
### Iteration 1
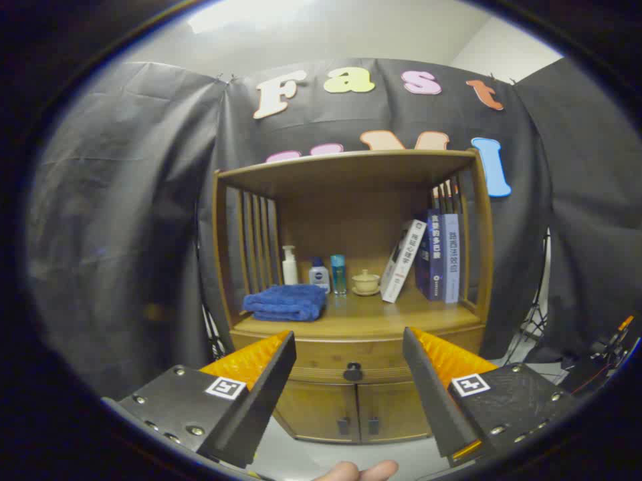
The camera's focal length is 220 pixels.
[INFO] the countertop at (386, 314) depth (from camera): 46.9 centimeters
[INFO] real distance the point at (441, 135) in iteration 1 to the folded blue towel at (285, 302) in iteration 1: 86.2 centimeters

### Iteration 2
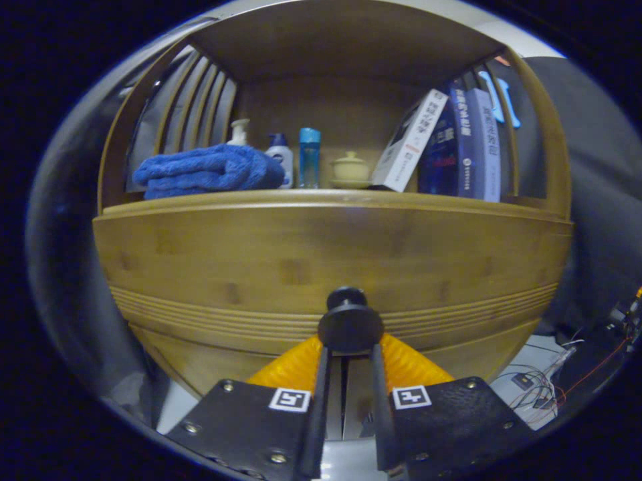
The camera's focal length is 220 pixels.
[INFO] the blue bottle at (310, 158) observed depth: 38.3 centimeters
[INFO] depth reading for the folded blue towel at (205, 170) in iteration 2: 19.5 centimeters
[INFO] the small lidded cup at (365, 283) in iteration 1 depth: 60.5 centimeters
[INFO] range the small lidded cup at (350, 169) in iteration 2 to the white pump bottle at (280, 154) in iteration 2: 14.5 centimeters
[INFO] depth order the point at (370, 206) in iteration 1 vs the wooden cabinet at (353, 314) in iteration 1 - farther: the point at (370, 206) in iteration 1
